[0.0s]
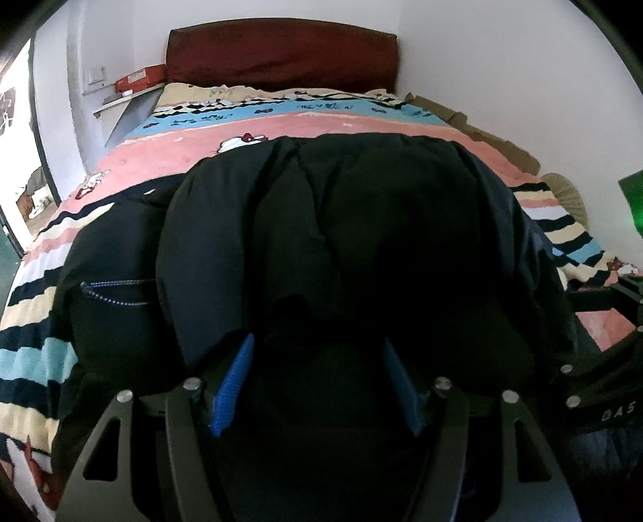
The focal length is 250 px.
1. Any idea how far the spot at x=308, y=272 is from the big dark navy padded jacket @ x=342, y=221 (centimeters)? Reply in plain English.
Just about 2.9 centimeters.
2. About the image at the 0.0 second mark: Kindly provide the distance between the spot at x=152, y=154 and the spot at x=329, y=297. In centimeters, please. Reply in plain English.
roughly 65.7 centimeters
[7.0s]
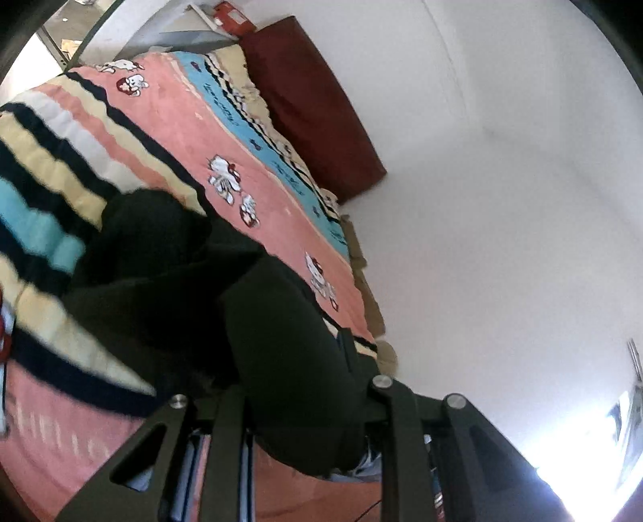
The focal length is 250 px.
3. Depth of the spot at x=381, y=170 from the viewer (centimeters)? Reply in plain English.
It's roughly 188.8 centimeters from the lens.
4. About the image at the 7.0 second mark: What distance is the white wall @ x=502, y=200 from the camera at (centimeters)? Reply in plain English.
Approximately 124.7 centimeters.
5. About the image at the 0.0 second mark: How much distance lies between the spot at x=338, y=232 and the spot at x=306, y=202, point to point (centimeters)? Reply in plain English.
About 2.1 centimeters, straight-line.
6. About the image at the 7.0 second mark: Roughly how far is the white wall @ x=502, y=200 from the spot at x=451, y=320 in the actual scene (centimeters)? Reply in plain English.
Somewhere around 90.8 centimeters.
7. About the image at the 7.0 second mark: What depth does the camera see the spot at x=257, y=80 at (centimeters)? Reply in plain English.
I'd estimate 116.4 centimeters.
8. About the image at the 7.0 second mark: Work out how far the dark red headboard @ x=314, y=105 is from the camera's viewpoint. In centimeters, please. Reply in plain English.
About 138.9 centimeters.
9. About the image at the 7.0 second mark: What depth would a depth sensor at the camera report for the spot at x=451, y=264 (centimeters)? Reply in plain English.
125.4 centimeters, roughly.
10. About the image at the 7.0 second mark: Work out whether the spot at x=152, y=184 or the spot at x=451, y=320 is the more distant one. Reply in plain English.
The spot at x=451, y=320 is further away.
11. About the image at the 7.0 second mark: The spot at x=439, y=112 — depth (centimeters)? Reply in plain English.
The spot at x=439, y=112 sits about 156.3 centimeters away.
